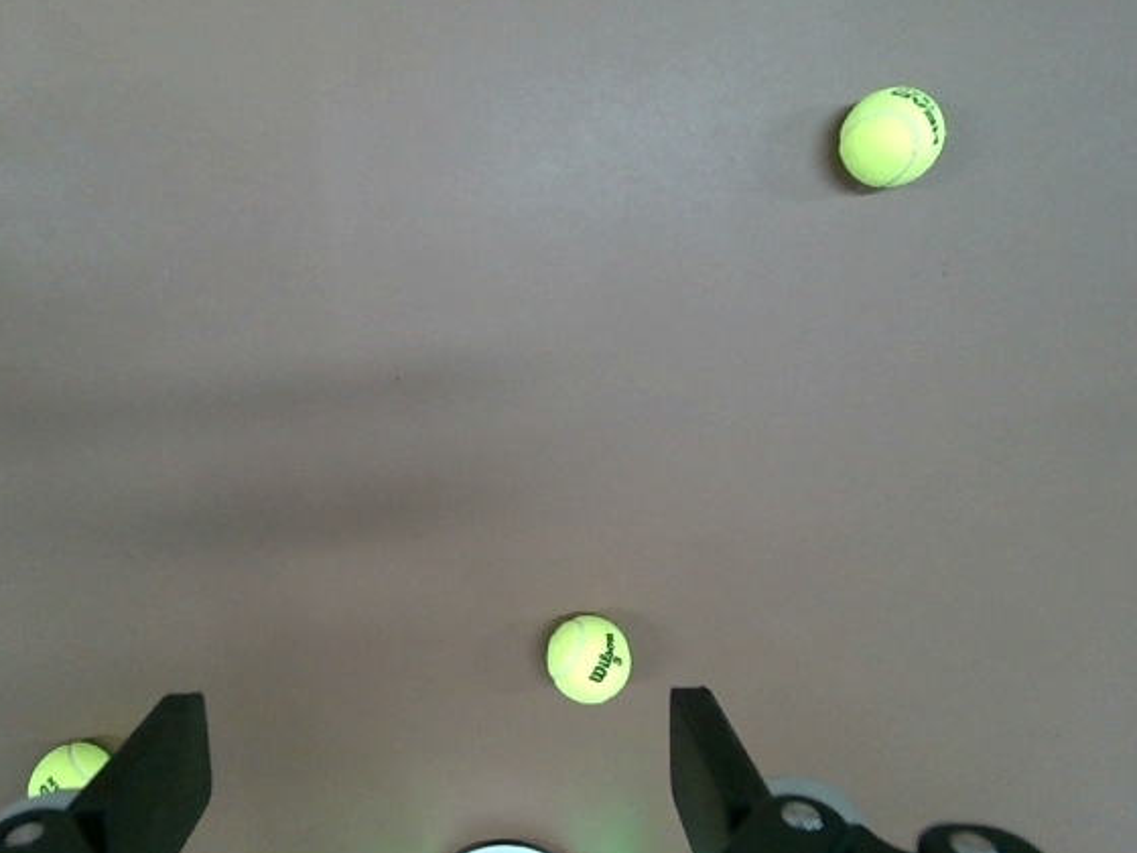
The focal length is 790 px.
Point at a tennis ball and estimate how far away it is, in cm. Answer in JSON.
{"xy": [890, 137], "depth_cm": 52.8}
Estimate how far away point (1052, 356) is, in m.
0.61
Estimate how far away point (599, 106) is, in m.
0.58
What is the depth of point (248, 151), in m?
0.59
